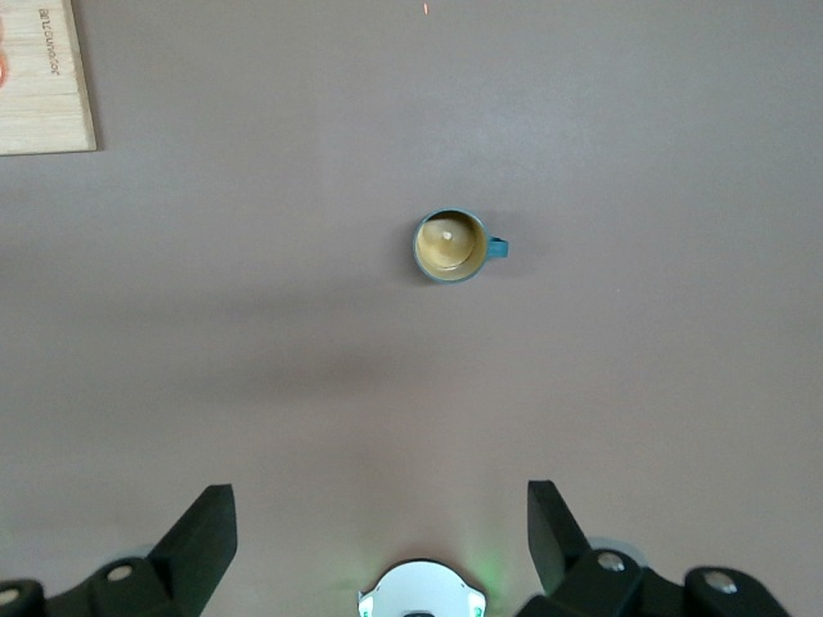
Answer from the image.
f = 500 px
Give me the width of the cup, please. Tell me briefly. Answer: Measured across, the cup comes to 9.2 cm.
